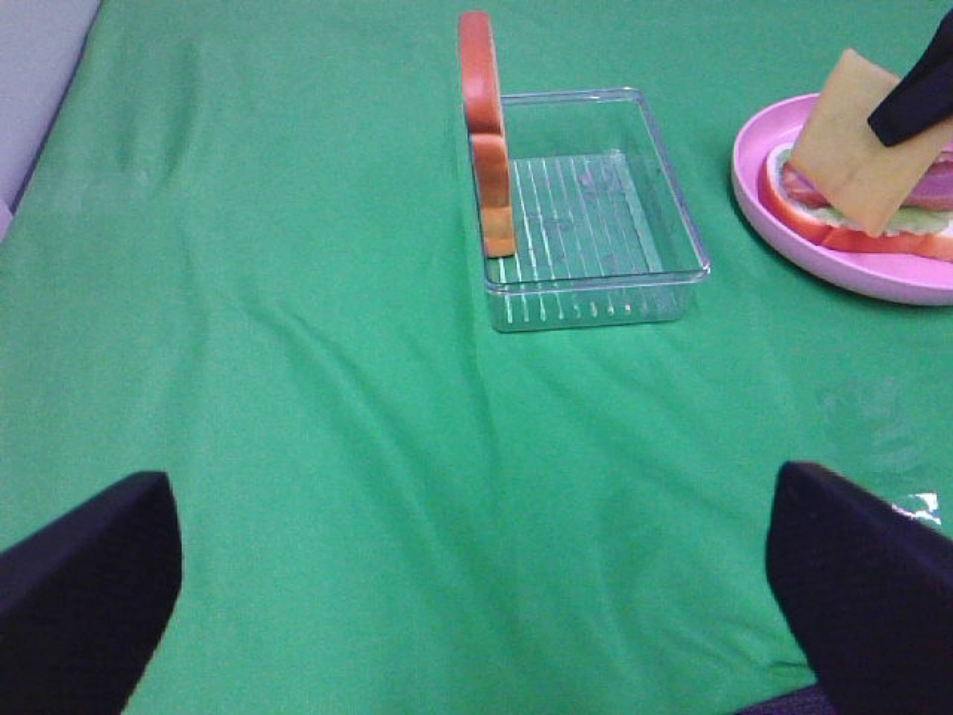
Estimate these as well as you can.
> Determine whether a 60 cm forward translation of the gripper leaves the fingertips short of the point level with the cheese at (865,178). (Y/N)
N.
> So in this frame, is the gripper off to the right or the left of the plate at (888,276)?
left
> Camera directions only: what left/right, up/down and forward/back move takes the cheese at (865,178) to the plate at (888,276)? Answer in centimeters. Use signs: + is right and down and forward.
(0.6, 6.2, -1.4)
